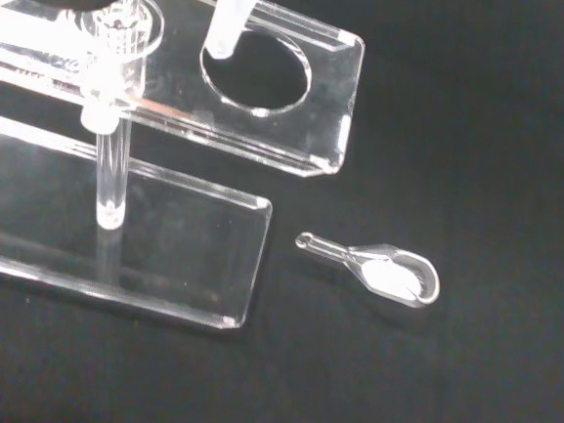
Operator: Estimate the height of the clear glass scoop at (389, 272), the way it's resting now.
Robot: 1.8 cm
